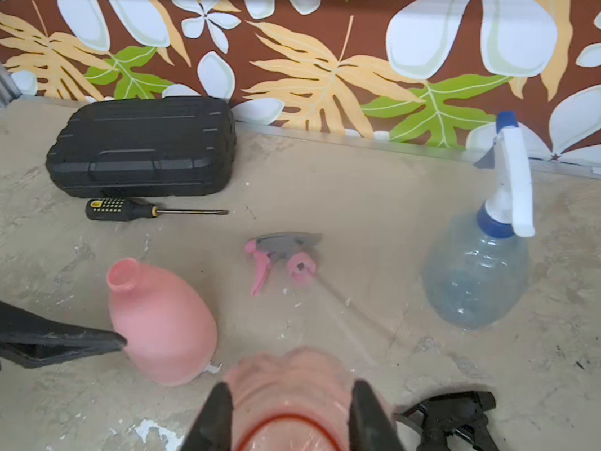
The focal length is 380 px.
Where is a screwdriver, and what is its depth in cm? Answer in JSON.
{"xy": [152, 208], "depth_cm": 50.8}
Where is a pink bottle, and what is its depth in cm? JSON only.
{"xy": [161, 319], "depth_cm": 32.5}
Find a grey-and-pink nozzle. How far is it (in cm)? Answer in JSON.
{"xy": [283, 254], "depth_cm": 45.0}
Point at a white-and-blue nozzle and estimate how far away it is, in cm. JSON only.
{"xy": [509, 180], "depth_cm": 28.1}
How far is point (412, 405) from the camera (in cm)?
35.5
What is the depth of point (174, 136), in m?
0.513
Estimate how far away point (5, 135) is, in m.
0.668
